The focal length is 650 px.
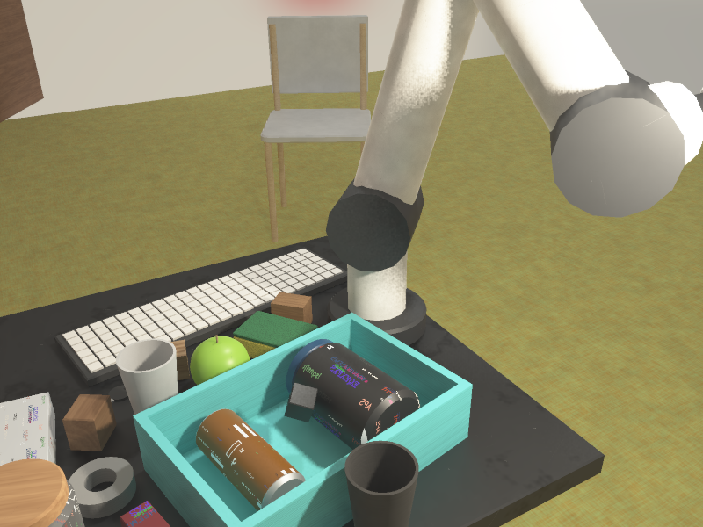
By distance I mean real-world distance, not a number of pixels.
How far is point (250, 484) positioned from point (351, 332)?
26.4 cm

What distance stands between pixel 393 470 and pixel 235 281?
51.1 cm

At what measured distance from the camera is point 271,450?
0.661m

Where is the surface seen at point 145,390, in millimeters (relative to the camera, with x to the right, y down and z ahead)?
(-227, 140, 719)

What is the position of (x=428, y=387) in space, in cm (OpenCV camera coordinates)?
(8.9, 14.4, 75.7)

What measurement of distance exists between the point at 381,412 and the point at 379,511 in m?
0.119

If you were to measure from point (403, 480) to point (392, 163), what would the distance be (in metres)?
0.371

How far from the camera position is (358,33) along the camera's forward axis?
274.4 cm

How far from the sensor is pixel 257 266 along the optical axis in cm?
108.8

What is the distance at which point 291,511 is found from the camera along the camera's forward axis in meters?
0.577

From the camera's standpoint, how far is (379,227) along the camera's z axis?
0.816m

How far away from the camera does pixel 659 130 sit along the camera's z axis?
0.547 metres

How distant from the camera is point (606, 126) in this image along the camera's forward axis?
556 millimetres

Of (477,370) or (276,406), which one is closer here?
(276,406)

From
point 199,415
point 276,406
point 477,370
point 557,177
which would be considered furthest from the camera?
point 477,370

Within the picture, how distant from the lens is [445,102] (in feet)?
2.525

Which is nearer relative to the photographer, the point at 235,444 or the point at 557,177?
the point at 557,177

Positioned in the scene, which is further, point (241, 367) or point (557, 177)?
point (241, 367)

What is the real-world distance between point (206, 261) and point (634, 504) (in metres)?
1.751

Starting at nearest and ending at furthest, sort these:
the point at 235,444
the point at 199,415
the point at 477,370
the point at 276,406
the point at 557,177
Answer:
the point at 557,177 < the point at 235,444 < the point at 199,415 < the point at 276,406 < the point at 477,370

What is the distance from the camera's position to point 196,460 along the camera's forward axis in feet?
2.349

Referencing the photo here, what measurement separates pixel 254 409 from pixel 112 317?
309 mm

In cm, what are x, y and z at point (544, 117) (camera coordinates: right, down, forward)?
(18.7, -14.2, 63.5)
